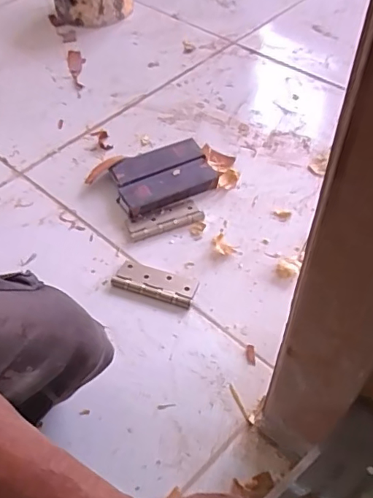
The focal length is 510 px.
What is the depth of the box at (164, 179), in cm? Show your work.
Edge pixels: (117, 198), (207, 161)
True span ≈ 13.9 cm
Span in the image = √((207 - 117)² + (198 - 161)²) = 97 px
Distance = focal length · true span / span in the image = 510 · 13.9 / 97 = 73.1 cm
